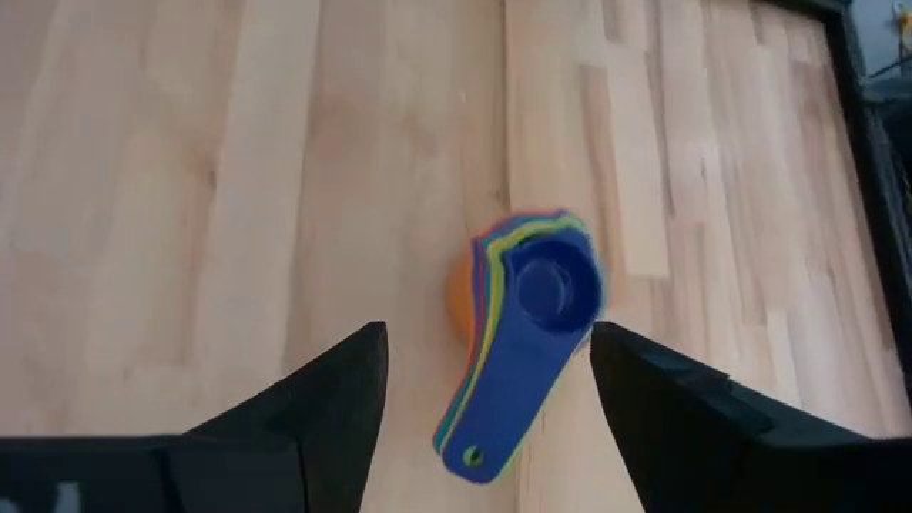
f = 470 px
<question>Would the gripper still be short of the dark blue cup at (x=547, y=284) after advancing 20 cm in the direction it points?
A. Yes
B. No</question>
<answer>B. No</answer>
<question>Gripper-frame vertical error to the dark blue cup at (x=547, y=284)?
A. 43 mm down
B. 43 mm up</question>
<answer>A. 43 mm down</answer>
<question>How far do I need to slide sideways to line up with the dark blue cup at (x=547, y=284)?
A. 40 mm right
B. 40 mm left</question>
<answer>A. 40 mm right</answer>
